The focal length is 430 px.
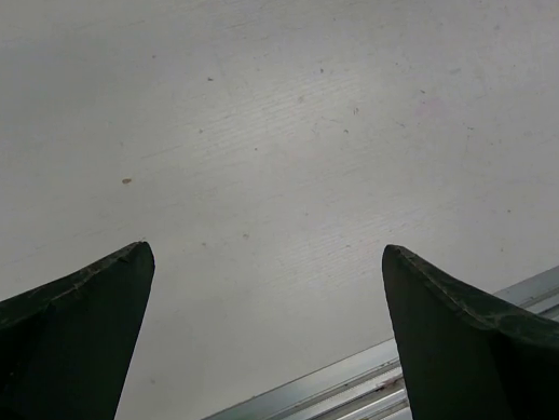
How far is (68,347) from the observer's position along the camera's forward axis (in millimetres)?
95

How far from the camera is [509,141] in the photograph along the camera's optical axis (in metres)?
0.39

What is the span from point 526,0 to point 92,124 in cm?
40.4

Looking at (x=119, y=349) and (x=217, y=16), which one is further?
(x=217, y=16)

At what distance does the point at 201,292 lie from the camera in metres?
0.35

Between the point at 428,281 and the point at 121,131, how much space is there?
291mm

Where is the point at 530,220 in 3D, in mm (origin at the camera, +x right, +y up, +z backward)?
(240, -10, -401)

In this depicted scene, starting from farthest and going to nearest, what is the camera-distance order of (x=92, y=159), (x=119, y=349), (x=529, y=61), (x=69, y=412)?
(x=529, y=61)
(x=92, y=159)
(x=119, y=349)
(x=69, y=412)

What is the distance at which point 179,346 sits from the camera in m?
0.35

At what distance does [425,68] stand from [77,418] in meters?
0.37

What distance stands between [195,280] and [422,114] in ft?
0.80

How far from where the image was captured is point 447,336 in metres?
0.09

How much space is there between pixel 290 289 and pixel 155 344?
0.392ft

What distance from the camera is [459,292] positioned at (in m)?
0.10

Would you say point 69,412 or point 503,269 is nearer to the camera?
point 69,412

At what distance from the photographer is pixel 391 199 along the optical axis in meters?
0.38

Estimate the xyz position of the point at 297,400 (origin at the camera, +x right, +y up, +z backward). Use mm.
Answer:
(16, -166, -370)

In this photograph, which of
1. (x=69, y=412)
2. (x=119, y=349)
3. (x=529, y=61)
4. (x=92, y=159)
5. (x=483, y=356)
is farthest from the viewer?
(x=529, y=61)

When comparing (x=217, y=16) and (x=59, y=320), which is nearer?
(x=59, y=320)

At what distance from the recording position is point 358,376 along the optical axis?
0.38m

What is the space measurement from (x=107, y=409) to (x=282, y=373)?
0.27 metres

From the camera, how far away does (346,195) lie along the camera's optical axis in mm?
368

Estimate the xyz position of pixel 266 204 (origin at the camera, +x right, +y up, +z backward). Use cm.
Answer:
(-1.1, 0.5, -35.6)
